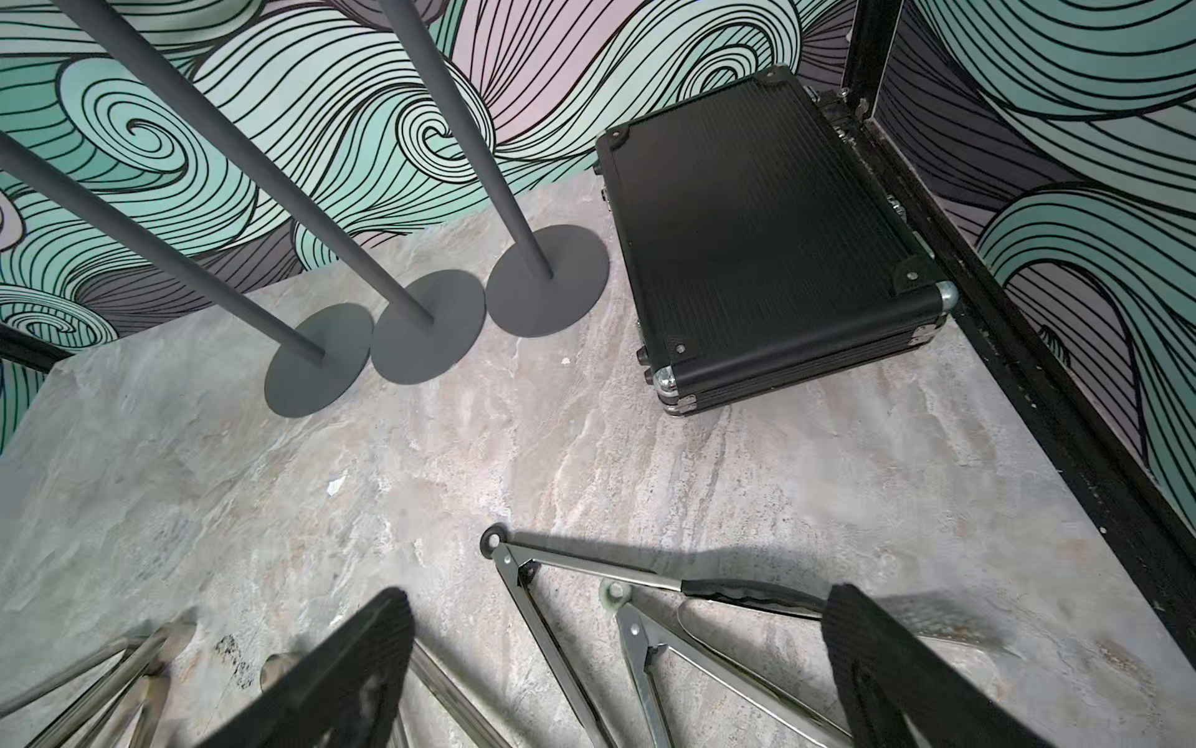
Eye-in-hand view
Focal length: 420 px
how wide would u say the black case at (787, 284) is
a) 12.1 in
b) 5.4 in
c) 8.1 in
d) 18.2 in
c
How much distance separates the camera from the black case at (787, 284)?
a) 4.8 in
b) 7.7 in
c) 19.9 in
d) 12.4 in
d
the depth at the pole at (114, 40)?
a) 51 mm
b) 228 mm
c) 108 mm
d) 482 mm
b
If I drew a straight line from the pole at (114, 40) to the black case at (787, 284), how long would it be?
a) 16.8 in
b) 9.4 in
a
